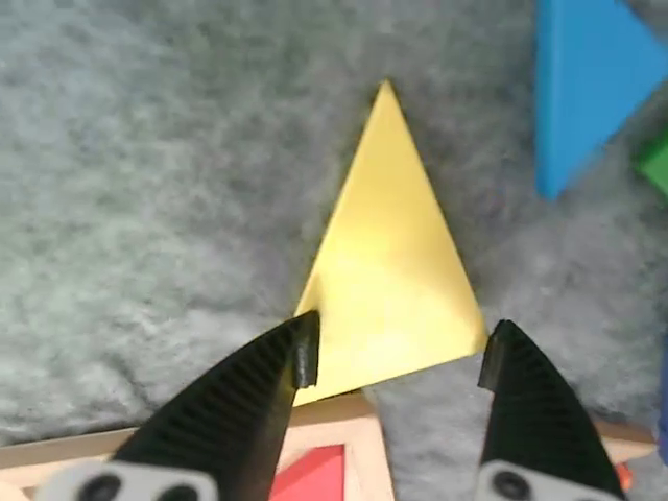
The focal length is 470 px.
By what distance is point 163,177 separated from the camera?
0.105m

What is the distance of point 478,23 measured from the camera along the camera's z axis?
9.2 cm

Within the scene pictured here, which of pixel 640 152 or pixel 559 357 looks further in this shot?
pixel 559 357

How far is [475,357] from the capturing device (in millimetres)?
132

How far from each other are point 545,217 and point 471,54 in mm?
42

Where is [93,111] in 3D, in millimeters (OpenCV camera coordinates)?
(-52, -29, 98)

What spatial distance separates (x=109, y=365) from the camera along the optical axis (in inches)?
5.10

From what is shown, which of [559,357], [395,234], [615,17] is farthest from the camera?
[559,357]

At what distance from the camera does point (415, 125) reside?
0.101m

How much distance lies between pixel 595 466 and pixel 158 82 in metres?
0.107

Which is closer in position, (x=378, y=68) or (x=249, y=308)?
(x=378, y=68)

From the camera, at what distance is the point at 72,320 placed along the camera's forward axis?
0.122 meters

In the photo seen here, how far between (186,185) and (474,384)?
9.6 centimetres

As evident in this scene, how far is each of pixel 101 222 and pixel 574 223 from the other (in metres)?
0.111

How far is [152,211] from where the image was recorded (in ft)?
0.356

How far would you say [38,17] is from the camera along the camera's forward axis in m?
0.089

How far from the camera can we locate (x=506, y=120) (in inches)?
3.97

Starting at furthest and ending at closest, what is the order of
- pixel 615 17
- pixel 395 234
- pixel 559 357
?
pixel 559 357 > pixel 395 234 > pixel 615 17

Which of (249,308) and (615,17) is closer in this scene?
(615,17)

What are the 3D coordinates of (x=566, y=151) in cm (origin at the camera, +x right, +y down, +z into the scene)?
(4.5, -2.0, 9.6)

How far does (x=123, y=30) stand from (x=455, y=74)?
0.066m

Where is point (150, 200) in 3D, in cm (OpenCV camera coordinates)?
(-4.4, -1.1, 10.7)
